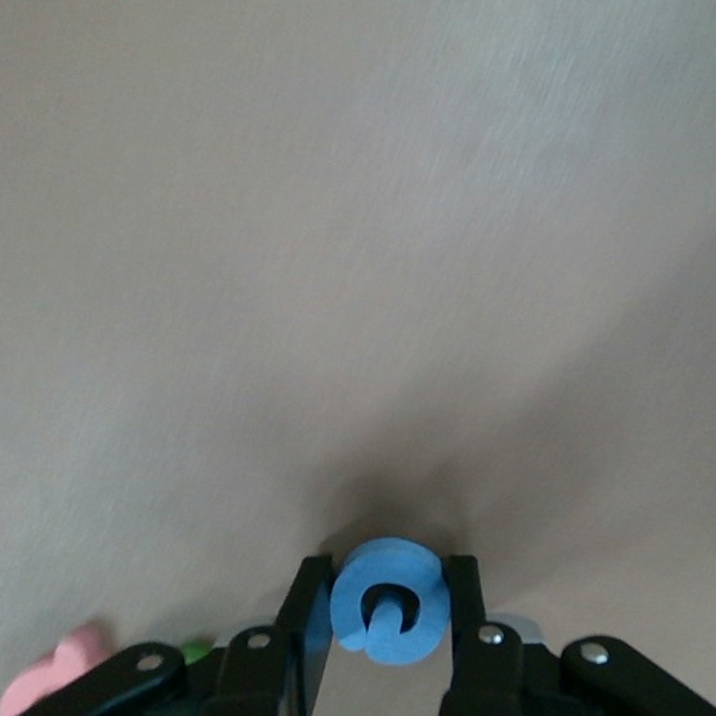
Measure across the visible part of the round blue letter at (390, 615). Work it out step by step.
Physical size ≈ 3.0 cm
Edge pixels: (390, 538), (390, 664)
Size in the image = 664 - 538 = 126 px
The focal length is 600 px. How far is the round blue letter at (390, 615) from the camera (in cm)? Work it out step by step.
Distance from the camera = focal length · physical size / size in the image = 600 · 3.0 / 126 = 14.3 cm
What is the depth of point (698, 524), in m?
0.16
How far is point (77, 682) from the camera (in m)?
0.10
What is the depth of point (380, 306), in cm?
15.4
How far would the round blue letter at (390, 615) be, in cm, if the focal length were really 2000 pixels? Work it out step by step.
Distance from the camera = focal length · physical size / size in the image = 2000 · 3.0 / 126 = 47.6 cm
